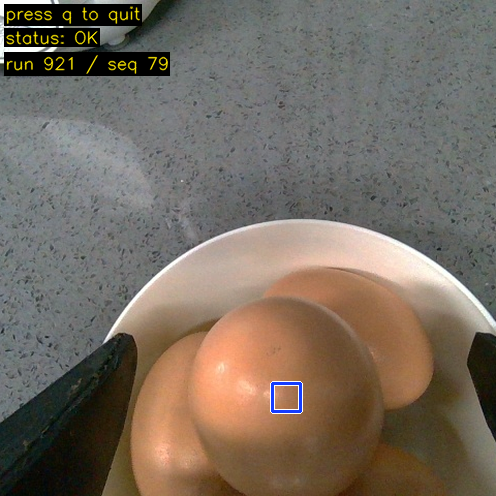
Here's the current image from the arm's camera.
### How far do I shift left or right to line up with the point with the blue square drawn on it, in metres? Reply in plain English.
Seen from the wrist camera, the point with the blue square drawn on it is offset from the fingertips by 0.003 m to the left.

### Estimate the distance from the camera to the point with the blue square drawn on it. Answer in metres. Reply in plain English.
From the look of it, the point with the blue square drawn on it is 0.074 m from the camera.

